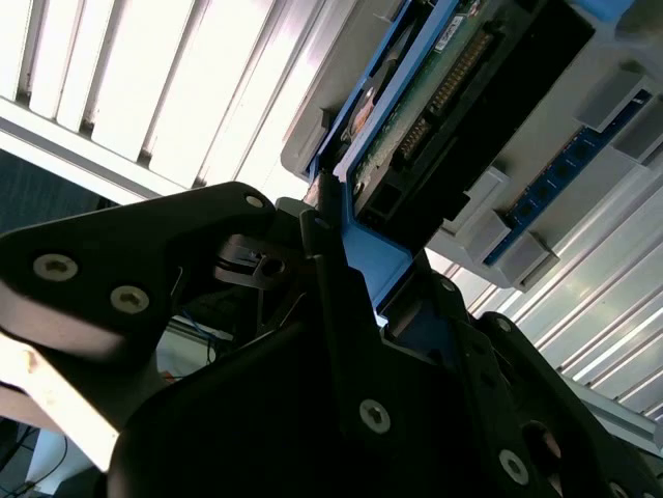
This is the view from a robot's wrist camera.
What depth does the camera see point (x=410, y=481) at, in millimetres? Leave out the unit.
62
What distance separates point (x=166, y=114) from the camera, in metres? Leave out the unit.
0.265
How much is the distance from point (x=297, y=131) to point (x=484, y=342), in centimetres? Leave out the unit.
20.2
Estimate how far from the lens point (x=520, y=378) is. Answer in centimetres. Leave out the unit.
10.3
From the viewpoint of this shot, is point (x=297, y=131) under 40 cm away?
Yep
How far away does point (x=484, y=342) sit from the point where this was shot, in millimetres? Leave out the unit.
96
